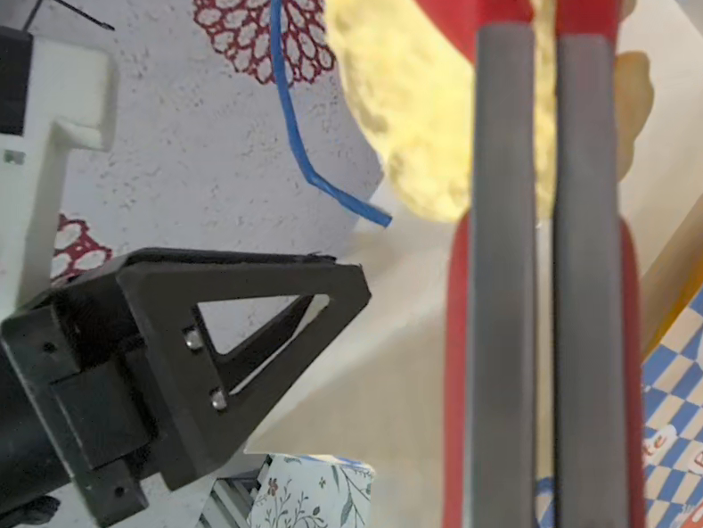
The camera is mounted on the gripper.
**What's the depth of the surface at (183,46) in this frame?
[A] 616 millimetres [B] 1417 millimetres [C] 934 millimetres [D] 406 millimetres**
[A]

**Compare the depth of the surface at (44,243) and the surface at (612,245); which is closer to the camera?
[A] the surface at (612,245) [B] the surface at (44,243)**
[A]

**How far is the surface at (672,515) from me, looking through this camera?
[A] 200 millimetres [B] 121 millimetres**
[A]

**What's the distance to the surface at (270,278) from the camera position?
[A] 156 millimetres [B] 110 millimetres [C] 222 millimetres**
[C]

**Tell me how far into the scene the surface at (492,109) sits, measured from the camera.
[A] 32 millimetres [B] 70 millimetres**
[B]

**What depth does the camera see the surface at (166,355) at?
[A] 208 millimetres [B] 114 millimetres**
[A]

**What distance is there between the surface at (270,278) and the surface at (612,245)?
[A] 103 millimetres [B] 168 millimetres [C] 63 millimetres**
[B]

